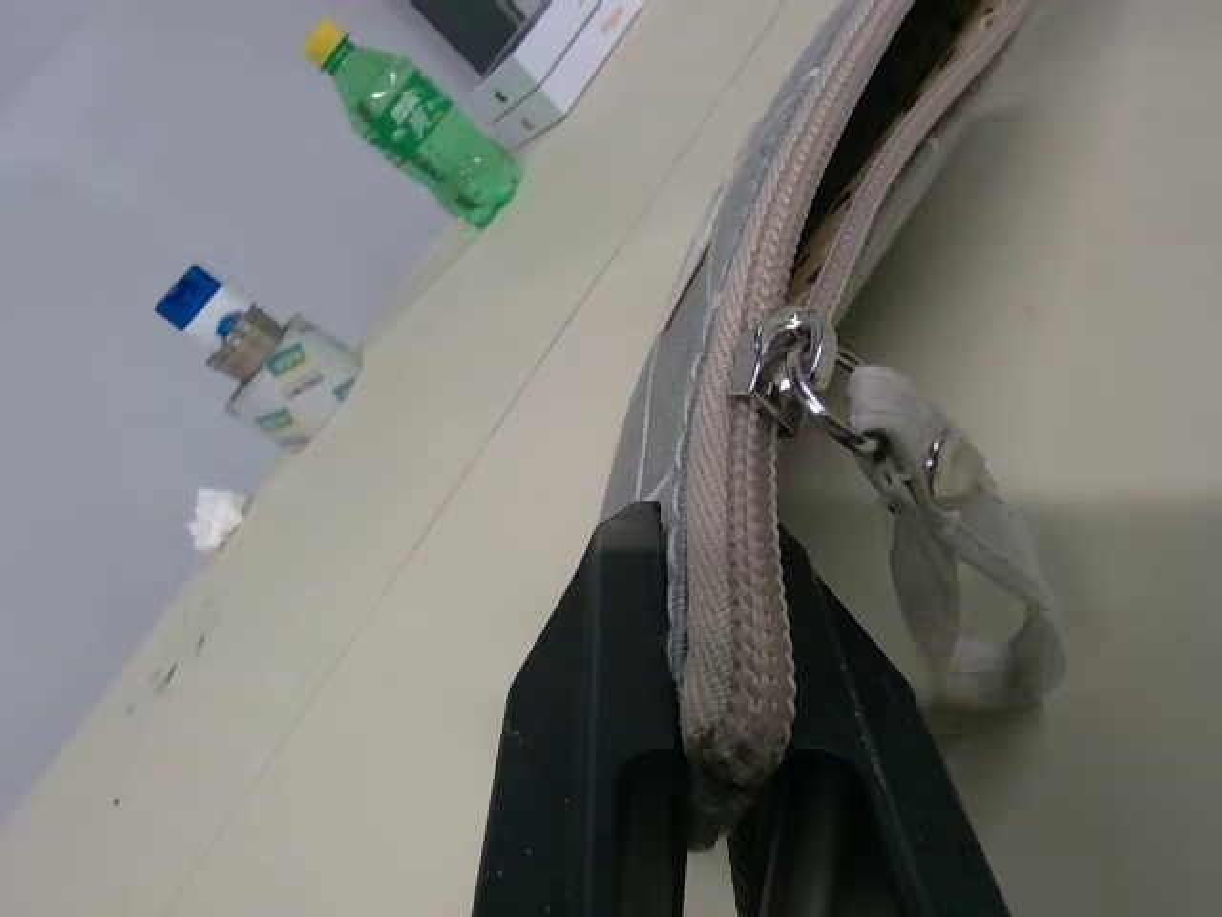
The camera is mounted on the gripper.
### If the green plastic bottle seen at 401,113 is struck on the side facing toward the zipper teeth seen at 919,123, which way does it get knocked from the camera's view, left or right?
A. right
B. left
B

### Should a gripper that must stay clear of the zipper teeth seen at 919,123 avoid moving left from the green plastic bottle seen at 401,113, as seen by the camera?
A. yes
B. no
B

